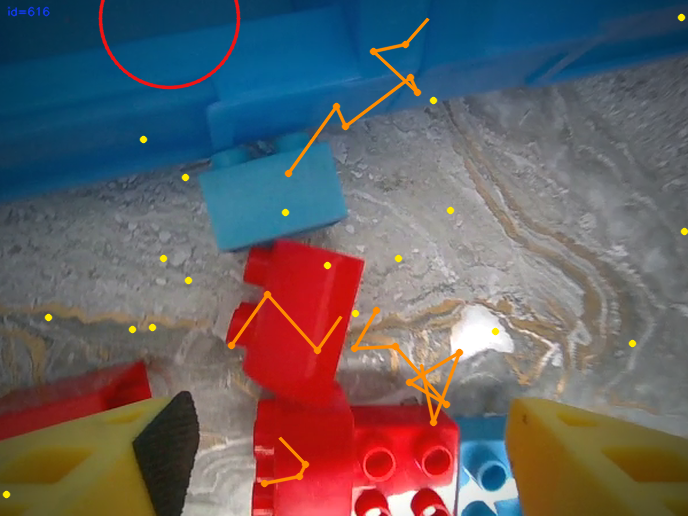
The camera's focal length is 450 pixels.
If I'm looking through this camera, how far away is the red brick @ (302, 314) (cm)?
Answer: The picture puts the red brick @ (302, 314) at a depth of 9.7cm.
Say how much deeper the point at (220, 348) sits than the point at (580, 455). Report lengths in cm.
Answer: Relative to the point at (580, 455), the point at (220, 348) is further back by 7.0cm.
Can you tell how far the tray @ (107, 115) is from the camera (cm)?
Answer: The camera is separated from the tray @ (107, 115) by 8.0cm.
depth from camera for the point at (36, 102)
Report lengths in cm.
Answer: Along the camera's viewing axis, the point at (36, 102) is 7.5cm out.
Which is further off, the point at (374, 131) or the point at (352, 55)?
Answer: Of the pair the point at (374, 131) and the point at (352, 55), the one farther out is the point at (374, 131).
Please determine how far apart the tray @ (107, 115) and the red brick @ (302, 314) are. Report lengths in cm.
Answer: Straight-line distance, the tray @ (107, 115) to the red brick @ (302, 314): 5.4cm.
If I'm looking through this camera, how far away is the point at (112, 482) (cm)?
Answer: From the lens, the point at (112, 482) is about 6.3cm away.
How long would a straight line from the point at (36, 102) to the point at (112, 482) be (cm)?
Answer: The real-world distance between the point at (36, 102) and the point at (112, 482) is approximately 6.3cm.
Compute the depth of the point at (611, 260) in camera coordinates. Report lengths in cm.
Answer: The point at (611, 260) lies at roughly 15.3cm from the camera.
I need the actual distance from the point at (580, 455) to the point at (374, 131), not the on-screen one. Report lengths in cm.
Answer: In the real scene, the point at (580, 455) and the point at (374, 131) are separated by 10.5cm, point to point.
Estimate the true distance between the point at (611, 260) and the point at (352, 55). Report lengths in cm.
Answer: As the crow flies, the point at (611, 260) to the point at (352, 55) is 12.0cm.
